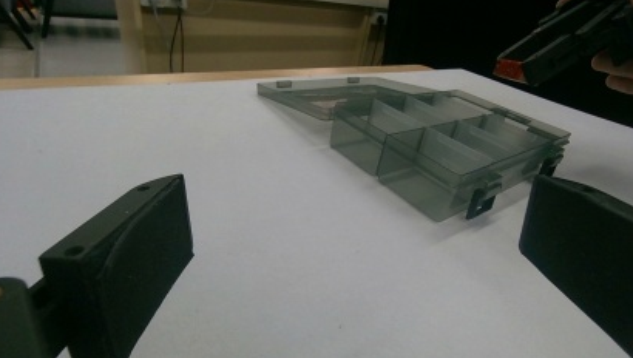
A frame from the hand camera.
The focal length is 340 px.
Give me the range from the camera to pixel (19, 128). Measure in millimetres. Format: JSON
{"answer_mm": 256}
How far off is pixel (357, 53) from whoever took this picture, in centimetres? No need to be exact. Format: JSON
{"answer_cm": 192}
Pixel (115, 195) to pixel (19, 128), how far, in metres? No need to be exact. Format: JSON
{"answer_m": 0.12}
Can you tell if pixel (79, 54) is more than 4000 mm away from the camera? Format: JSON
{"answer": false}
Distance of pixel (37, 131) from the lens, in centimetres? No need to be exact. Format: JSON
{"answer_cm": 26}
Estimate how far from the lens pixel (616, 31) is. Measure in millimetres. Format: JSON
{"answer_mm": 263}
